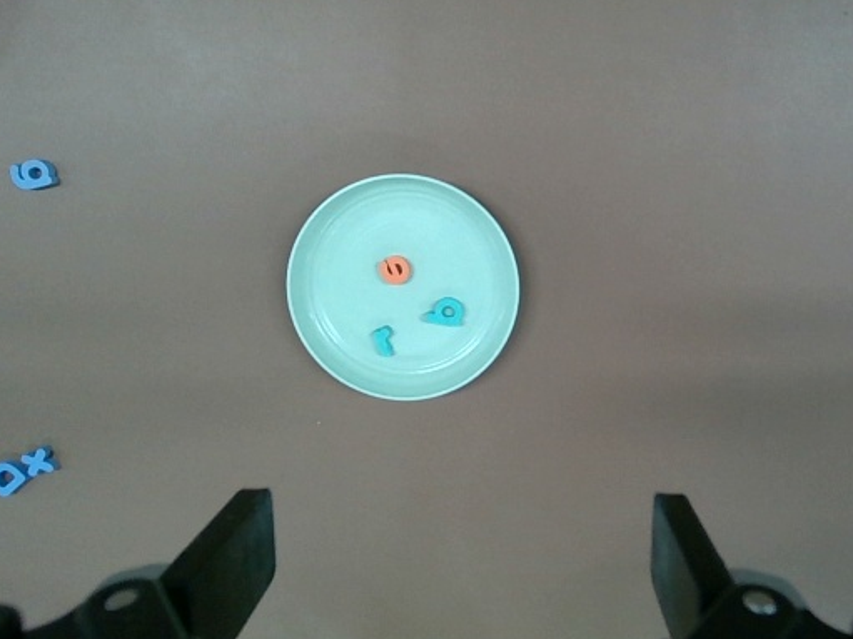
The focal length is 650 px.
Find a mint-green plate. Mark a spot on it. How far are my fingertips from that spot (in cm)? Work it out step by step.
Where the fingertips would meet: at (469, 508), depth ≈ 16.4 cm
Mint-green plate: at (419, 219), depth ≈ 56.2 cm
Ahead = object depth - fingertip depth = 56.2 - 16.4 = 39.8 cm
Right of the fingertips ≈ -6.9 cm
Down from the fingertips ≈ -10.6 cm
Total distance = √(ahead² + right² + down²) = √(39.8² + (-6.9)² + (-10.6)²) = 41.8 cm
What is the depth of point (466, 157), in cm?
55.9
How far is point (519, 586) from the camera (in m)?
0.63
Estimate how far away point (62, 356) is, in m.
0.59
